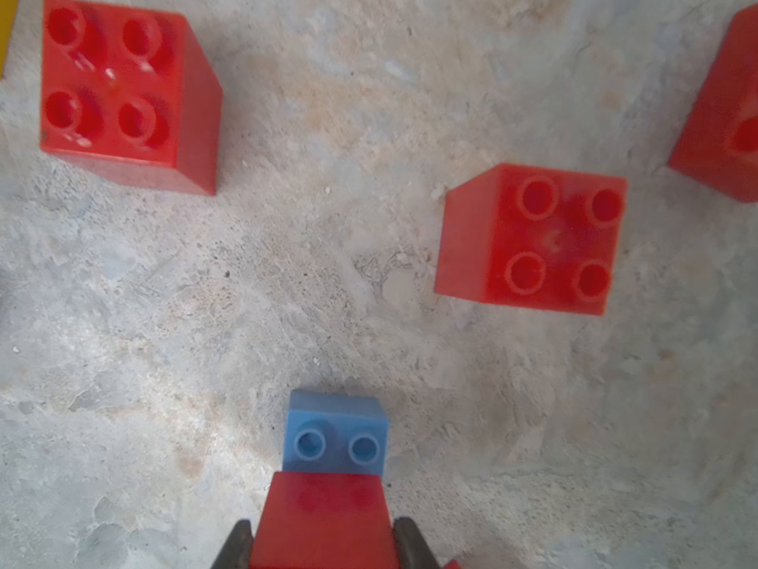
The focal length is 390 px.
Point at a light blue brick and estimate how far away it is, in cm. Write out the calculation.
Pixel: (337, 427)
Opposite edges: (286, 429), (387, 440)
Size in the image = √((387 - 286)² + (440 - 429)²) = 102 px
True size ≈ 3.0 cm
Depth = focal length × true size / size in the image = 390 × 3.0 / 102 = 11.5 cm
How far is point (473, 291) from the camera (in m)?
0.100
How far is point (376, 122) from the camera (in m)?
0.125
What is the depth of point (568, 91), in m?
0.125
